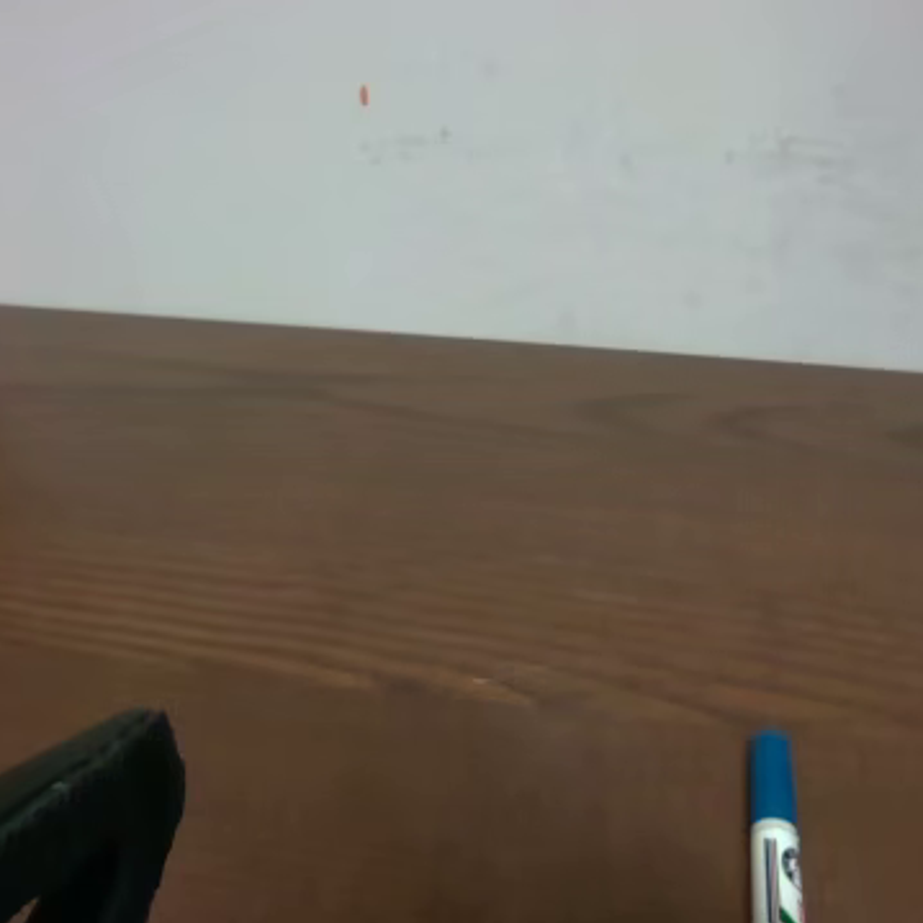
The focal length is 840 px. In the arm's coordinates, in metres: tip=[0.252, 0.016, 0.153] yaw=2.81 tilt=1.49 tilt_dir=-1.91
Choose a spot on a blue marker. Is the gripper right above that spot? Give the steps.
Blue marker: at (775, 844)
Going straight down, the gripper lands: below the image
Offset right in the image ≈ 0.073 m
Offset up in the image ≈ 0.096 m
Image right, in the arm's axes = (cos(yaw), sin(yaw)) = (cos(2.81), sin(2.81)) = (-0.946, 0.326)
Image up, in the arm's axes = (-sin(yaw), cos(yaw)) = (-0.326, -0.946)
Move = offset right × image right + offset up × image up = 0.073 × (-0.946, 0.326) + 0.096 × (-0.326, -0.946) = (-0.100, -0.067) m
Target = tip + move = (0.252, 0.016) + (-0.100, -0.067) = (0.152, -0.051) m
Distance to move = √((-0.100)² + (-0.067)²) = 0.120 m
Lined up (within 0.02 m)? 0.120 ≥ 0.02, so no
